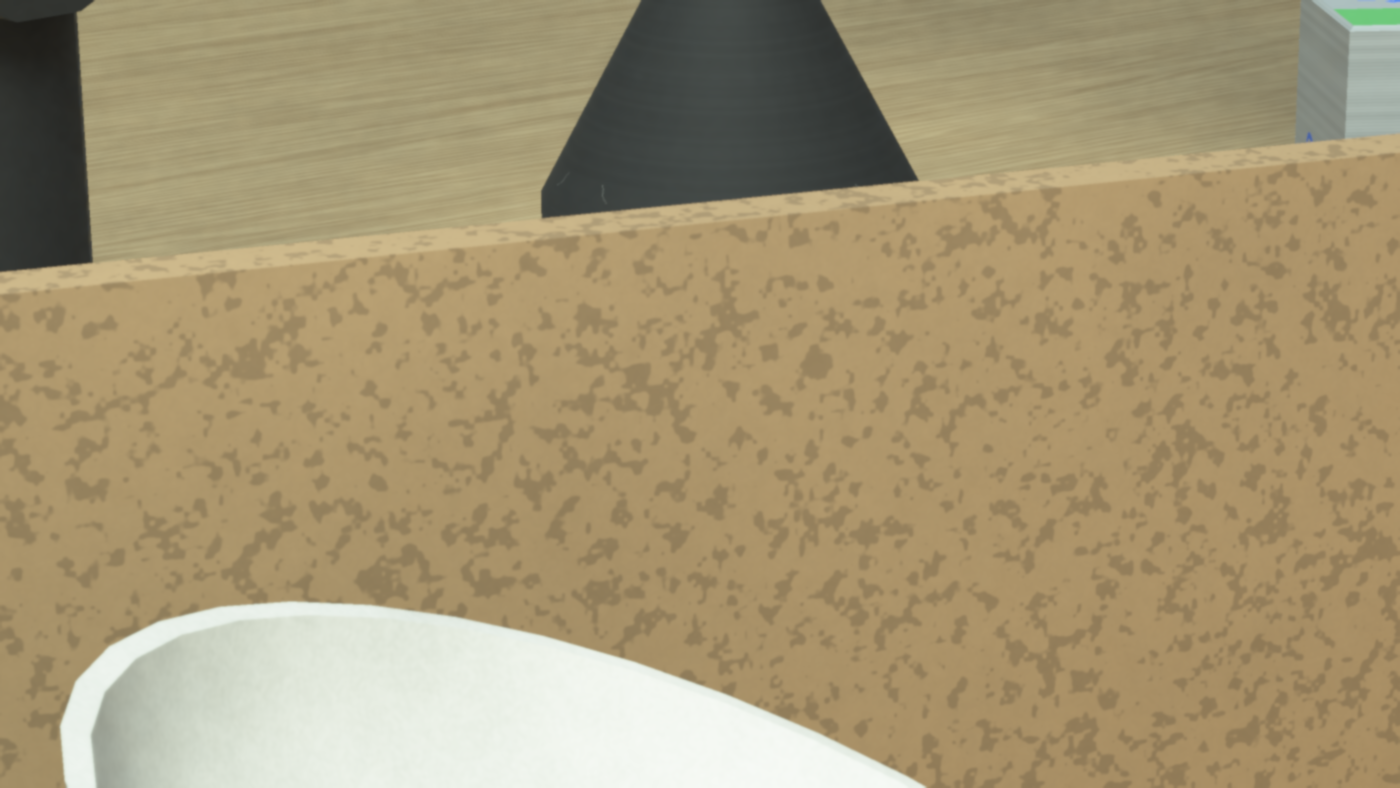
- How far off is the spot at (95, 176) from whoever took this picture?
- about 122.1 cm
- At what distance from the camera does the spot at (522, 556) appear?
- about 45.1 cm
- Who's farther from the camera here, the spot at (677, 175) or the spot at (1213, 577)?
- the spot at (677, 175)
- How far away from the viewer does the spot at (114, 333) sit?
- about 42.3 cm
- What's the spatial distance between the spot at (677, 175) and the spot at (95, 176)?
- about 67.9 cm
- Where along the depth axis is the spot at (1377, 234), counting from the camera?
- about 48.5 cm
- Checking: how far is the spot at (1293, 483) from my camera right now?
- about 49.1 cm
